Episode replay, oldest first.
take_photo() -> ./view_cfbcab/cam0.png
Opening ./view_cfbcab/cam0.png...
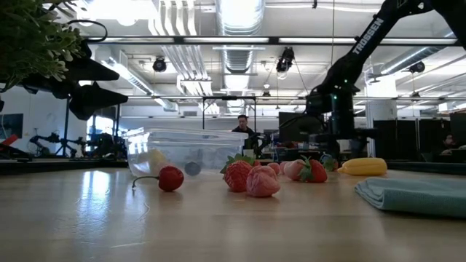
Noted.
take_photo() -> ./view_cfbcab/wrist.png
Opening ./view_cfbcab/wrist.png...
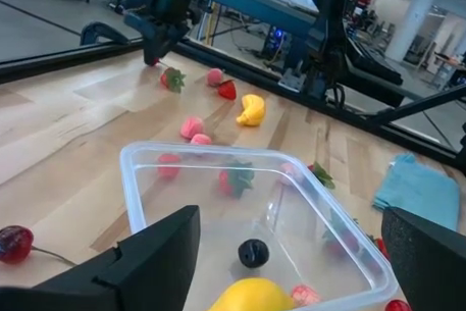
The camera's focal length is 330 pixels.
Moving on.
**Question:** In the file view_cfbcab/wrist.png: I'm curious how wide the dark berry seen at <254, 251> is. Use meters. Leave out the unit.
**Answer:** 0.027

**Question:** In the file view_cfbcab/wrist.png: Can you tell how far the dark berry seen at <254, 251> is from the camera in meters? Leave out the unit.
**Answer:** 0.288

